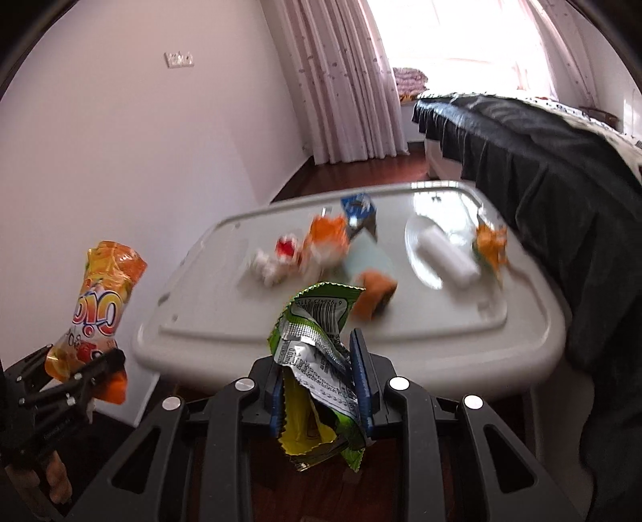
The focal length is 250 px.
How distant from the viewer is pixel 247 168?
1191 mm

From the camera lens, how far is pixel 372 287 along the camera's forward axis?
26.4 centimetres

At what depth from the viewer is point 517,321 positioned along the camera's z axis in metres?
0.220

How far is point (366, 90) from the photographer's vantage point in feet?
5.168

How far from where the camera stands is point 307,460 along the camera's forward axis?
8.0cm

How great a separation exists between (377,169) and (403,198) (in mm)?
1487

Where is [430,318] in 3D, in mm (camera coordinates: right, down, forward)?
(121, 47, 262)

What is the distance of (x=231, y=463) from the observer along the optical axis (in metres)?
0.041

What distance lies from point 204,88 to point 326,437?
4.158ft

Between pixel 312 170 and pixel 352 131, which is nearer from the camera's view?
pixel 352 131

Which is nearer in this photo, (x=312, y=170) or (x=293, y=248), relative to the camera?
(x=293, y=248)

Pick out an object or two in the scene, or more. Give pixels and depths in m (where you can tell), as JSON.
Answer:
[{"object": "white bin lid", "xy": [521, 333], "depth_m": 0.207}, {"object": "blue carton", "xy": [359, 211], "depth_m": 0.388}, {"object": "white roll", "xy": [450, 257], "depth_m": 0.300}, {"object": "dark-covered bed", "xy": [541, 160]}]

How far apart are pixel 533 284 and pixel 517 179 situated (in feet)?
0.748

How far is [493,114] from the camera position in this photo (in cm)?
38.7

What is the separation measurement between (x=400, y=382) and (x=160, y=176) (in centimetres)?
90.3

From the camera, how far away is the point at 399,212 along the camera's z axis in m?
0.455

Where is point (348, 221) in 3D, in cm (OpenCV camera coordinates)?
(3.7, -8.8, 38.5)

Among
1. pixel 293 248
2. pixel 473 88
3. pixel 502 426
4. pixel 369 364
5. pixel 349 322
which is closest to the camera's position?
pixel 502 426
